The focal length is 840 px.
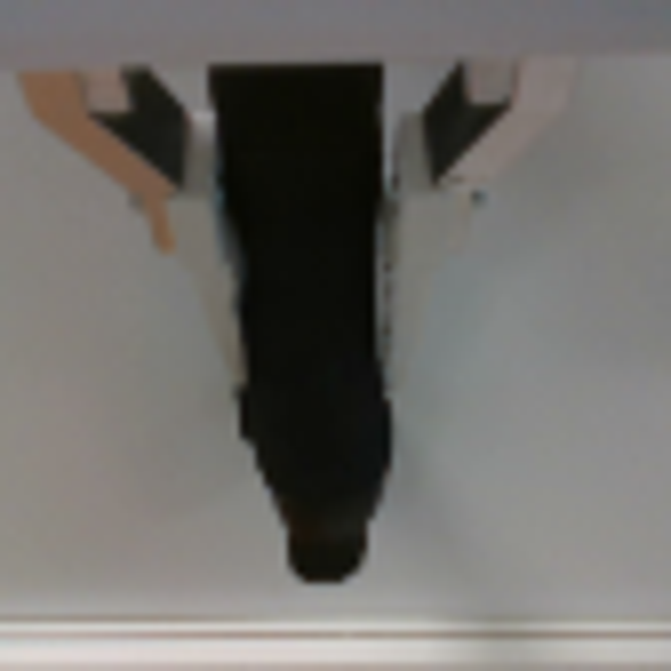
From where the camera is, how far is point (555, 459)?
32.0 centimetres

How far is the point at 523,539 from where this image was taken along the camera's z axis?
0.346 m

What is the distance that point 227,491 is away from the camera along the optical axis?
34.1cm
